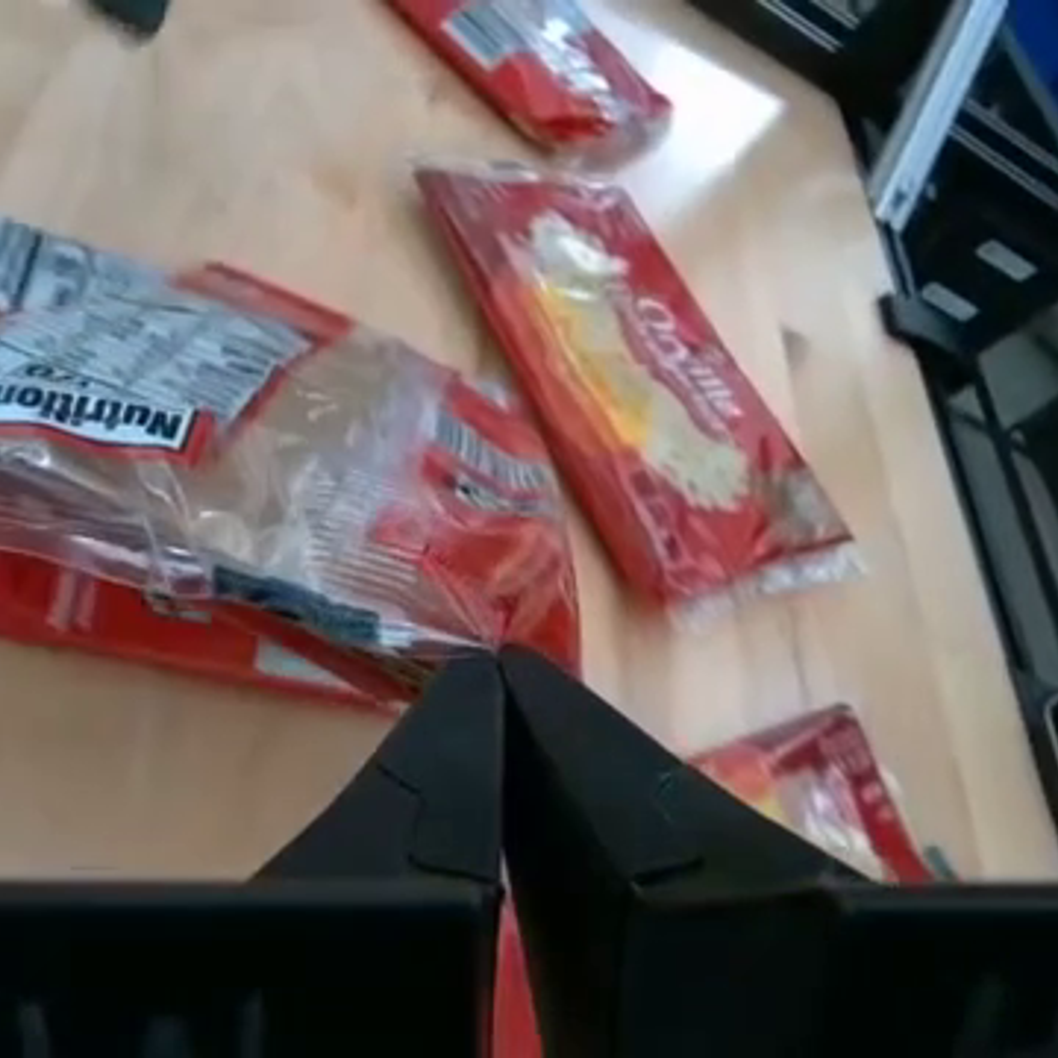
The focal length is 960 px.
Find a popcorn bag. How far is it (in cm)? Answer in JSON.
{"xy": [709, 509], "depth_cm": 28.5}
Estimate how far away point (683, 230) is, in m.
0.391
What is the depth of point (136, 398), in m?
0.140
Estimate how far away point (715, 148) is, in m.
0.446
